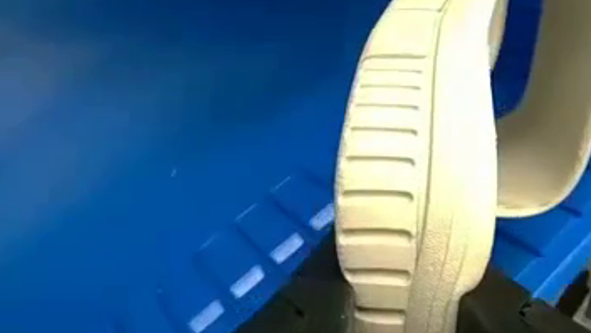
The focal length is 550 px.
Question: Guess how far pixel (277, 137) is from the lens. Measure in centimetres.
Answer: approximately 38.7 centimetres

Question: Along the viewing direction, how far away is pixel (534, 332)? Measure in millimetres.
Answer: approximately 63 millimetres

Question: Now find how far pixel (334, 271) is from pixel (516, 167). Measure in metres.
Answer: approximately 0.101 metres

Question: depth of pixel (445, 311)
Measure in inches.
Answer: approximately 3.0 inches

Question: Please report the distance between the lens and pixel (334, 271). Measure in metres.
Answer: approximately 0.082 metres

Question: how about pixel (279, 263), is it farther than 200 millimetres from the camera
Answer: yep

